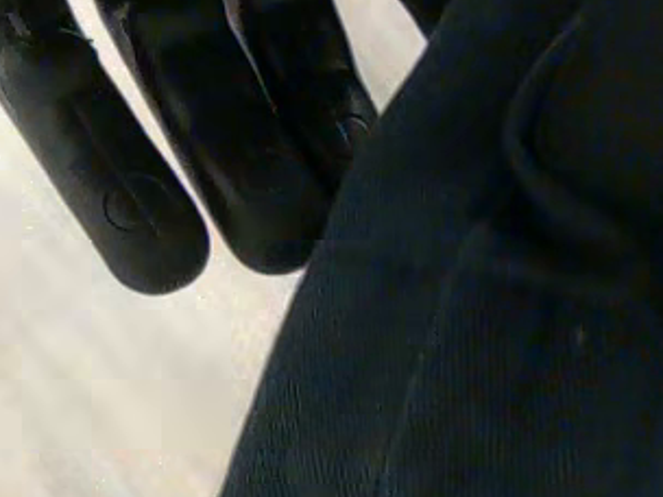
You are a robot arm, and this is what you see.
Q1. I want to know how far the point at (179, 399) is from the camera.
(A) 49.4 cm (B) 22.5 cm
A1. A

Q2. So is the point at (105, 293) further from the camera than 30 cm, would you say?
(A) No (B) Yes
A2. B

Q3. What's the distance from my viewpoint to the point at (110, 369)?
(A) 134.7 cm (B) 223.1 cm (C) 81.4 cm (D) 49.1 cm
A3. D

Q4. What is the distance between the camera and the point at (155, 478)?
(A) 48.8 cm (B) 25.3 cm
A4. A

Q5. how far between the point at (155, 478) and the point at (179, 399)
(A) 4.6 cm (B) 2.9 cm (C) 7.3 cm
A5. A

